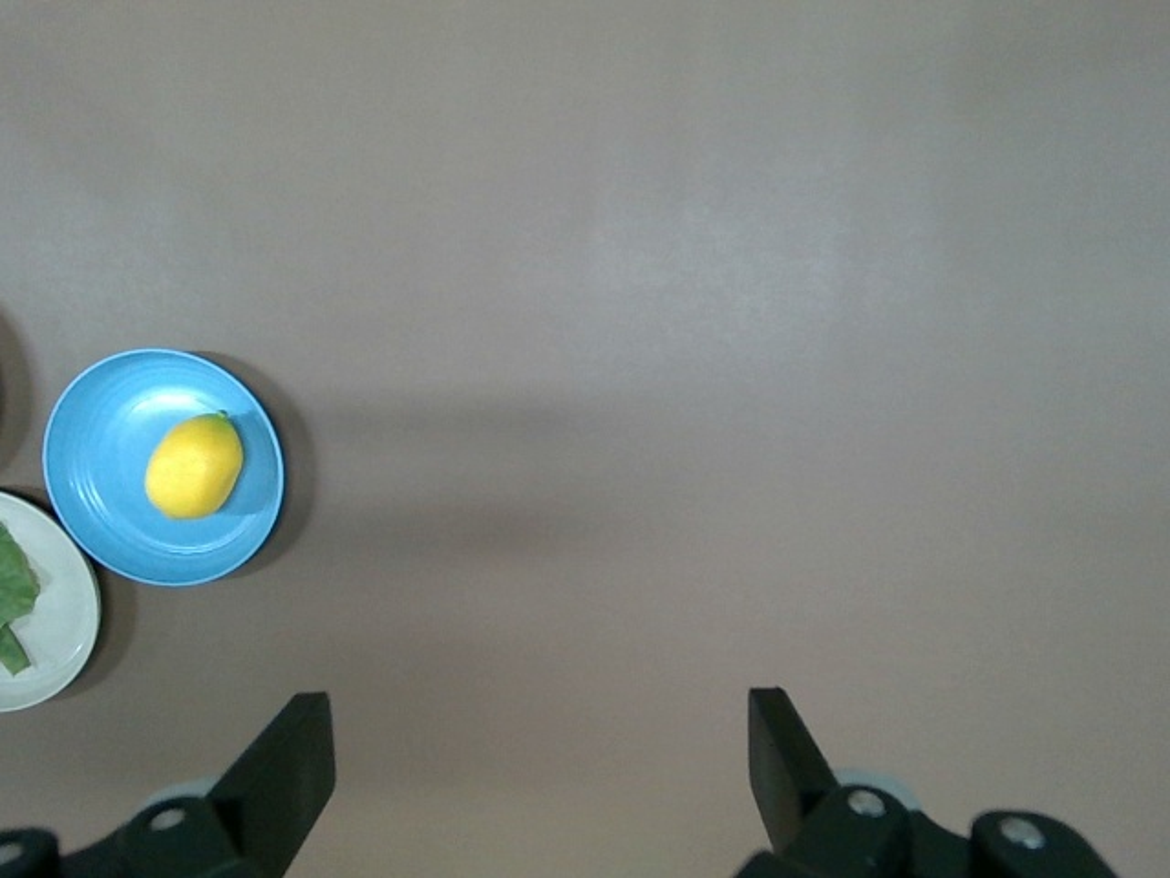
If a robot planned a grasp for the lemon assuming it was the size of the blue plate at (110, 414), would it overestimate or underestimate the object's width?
overestimate
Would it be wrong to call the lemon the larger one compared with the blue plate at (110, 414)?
yes
